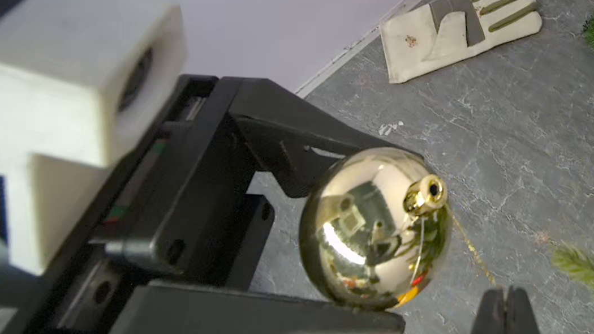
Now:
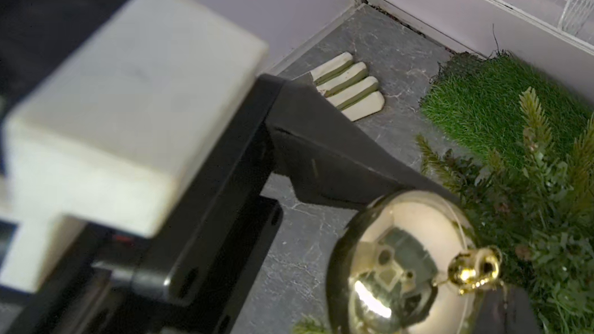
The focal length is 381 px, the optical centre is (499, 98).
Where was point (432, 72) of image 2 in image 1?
out of view
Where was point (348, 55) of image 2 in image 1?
out of view
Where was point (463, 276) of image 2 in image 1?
moved
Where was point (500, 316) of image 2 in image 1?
on the gripper
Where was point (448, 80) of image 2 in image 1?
out of view
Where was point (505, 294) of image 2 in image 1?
on the gripper
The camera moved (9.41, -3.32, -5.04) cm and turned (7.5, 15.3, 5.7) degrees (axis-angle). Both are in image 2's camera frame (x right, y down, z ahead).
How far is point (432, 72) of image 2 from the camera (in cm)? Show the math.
In image 1: out of view, so can't triangulate
Depth ≈ 69.1 cm
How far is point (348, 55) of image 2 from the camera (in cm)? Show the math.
In image 1: out of view, so can't triangulate
Depth ≈ 70.3 cm
